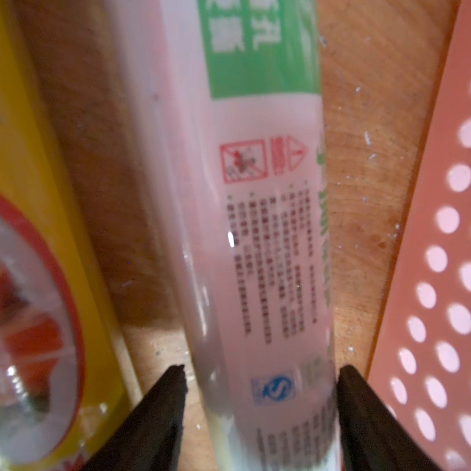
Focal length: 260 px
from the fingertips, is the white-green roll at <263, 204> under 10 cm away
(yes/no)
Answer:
Yes
